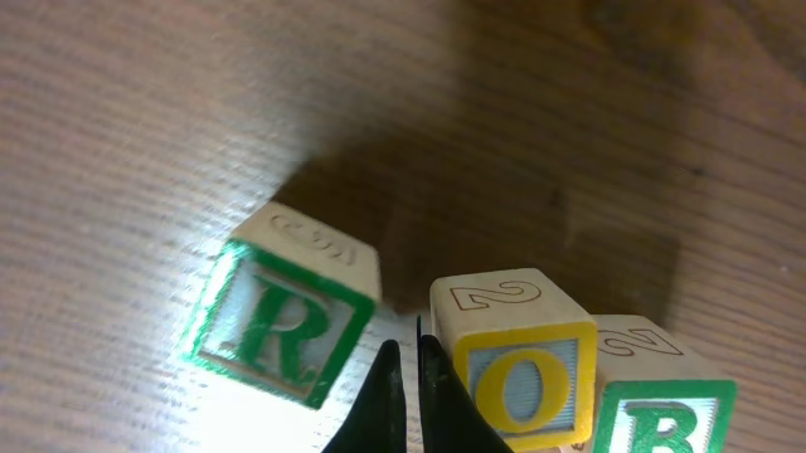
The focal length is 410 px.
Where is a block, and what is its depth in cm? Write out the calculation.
Location: (513, 329)
Opposite edges: (455, 367), (595, 351)
Span in the image = √((595 − 455)² + (367 − 351)²) = 141 px
Actual span ≈ 2.9 cm
Depth = focal length × actual span ÷ span in the image = 410 × 2.9 ÷ 141 = 8.4 cm
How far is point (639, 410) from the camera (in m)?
0.09
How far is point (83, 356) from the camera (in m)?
0.11
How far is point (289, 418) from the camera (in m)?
0.12
